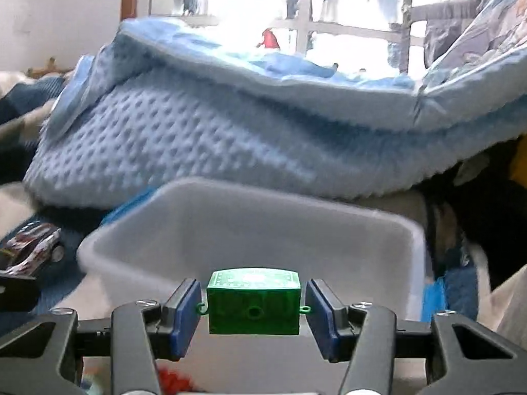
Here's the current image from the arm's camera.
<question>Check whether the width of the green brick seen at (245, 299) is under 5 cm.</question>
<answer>yes</answer>
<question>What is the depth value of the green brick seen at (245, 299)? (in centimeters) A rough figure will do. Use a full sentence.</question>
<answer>The distance between the lens and the green brick seen at (245, 299) is 13 cm.</answer>
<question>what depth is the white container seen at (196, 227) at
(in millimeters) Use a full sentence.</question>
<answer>Along the camera's viewing axis, the white container seen at (196, 227) is 444 mm out.</answer>
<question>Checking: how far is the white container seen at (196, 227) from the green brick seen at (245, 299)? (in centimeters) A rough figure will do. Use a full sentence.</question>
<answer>The real-world distance between the white container seen at (196, 227) and the green brick seen at (245, 299) is approximately 32 cm.</answer>
